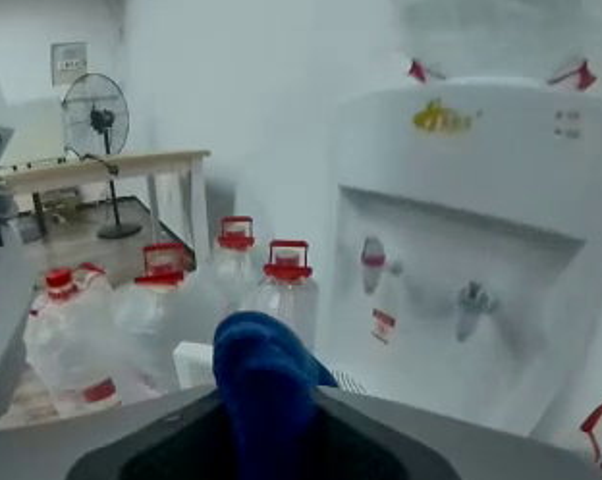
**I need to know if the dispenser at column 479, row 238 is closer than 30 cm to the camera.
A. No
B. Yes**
B.

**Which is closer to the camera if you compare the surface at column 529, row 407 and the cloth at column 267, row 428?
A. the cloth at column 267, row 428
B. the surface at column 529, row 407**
A.

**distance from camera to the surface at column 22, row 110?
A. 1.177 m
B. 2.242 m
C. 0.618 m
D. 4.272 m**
B.

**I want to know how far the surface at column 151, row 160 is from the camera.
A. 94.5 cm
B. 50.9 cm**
A.

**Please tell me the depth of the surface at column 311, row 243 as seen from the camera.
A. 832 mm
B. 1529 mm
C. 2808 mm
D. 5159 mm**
A.

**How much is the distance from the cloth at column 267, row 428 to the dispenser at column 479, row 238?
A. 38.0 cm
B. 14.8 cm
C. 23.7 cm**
C.

